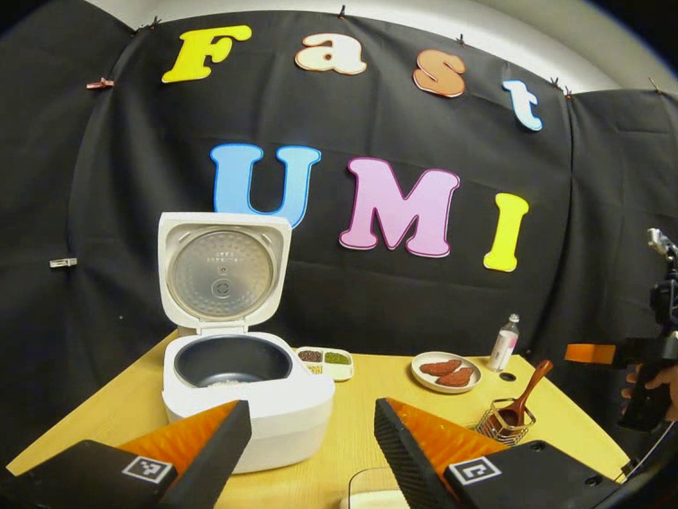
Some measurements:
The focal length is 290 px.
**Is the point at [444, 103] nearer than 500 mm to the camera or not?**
nope

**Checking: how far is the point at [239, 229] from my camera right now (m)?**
0.470

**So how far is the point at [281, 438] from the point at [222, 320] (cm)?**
30.8

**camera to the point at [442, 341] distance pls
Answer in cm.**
84.7

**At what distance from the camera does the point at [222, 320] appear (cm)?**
52.5

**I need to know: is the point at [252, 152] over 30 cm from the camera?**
yep

